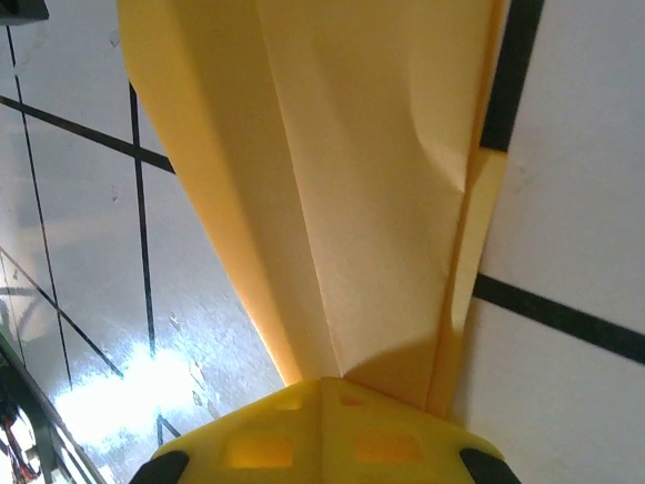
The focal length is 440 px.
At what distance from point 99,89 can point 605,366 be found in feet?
0.469

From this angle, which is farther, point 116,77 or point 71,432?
point 71,432

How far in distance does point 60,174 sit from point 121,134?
6.1 centimetres

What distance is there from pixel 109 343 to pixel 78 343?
0.044m

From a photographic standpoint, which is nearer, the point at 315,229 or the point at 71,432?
the point at 315,229

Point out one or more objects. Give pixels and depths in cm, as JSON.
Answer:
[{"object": "paper plane", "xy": [334, 170], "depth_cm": 7.4}]

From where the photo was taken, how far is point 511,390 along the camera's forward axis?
0.219 feet

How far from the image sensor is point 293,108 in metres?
0.076

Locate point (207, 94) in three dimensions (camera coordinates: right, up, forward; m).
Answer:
(-0.024, 0.030, 0.090)

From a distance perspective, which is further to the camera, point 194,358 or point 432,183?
point 194,358

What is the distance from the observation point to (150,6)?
95mm

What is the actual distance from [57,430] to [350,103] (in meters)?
0.332

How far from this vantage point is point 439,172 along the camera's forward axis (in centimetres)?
6.3

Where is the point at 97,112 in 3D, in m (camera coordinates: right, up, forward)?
(-0.071, 0.041, 0.136)

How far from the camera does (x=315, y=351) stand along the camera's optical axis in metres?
0.091

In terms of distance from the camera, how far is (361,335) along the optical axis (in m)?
0.081

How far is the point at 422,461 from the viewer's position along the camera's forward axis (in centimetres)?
6.2

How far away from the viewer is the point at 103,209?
0.151m
